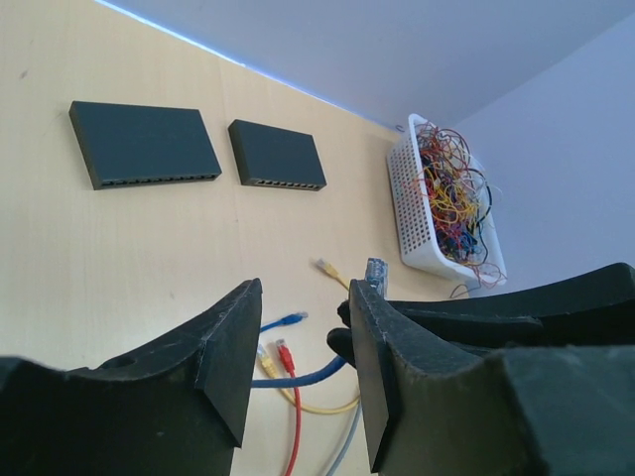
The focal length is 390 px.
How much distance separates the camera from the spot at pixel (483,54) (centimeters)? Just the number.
76.4
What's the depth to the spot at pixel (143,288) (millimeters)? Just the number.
431
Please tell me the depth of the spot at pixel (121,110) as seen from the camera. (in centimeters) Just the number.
46.4
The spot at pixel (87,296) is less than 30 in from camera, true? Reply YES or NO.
YES
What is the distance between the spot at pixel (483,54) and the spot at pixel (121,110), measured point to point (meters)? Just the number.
0.675
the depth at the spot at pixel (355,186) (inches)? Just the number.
30.0
